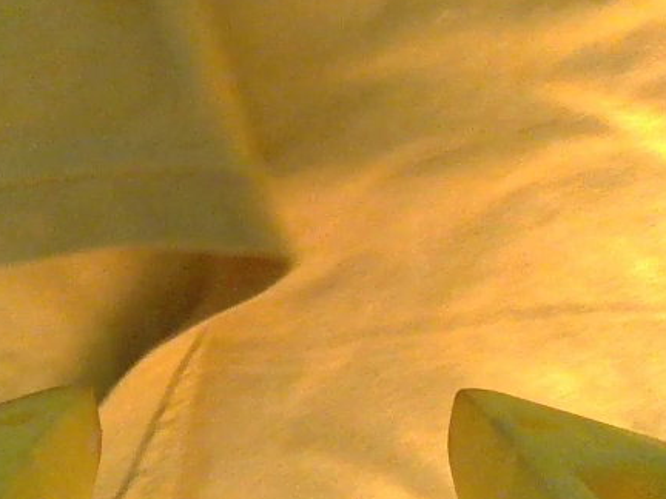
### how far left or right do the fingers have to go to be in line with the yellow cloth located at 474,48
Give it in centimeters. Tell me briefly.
4.8 centimetres to the right, approximately.

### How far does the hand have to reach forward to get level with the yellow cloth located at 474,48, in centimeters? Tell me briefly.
Around 7.9 centimetres forward.

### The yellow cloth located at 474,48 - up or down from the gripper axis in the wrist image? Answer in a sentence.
The answer is up.

